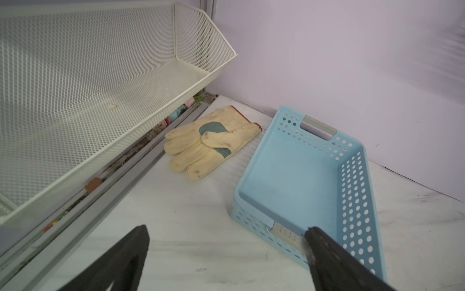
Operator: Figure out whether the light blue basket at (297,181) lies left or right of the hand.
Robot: Right
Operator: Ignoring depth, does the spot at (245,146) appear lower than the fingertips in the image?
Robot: No
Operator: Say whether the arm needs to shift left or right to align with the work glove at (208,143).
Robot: Left
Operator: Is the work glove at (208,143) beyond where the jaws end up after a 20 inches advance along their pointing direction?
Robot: No
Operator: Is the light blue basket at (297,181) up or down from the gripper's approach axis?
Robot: Down
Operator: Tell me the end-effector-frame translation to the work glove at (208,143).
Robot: 1.8 inches left, 3.2 inches down, 10.7 inches forward
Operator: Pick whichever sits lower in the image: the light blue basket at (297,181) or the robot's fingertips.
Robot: The robot's fingertips
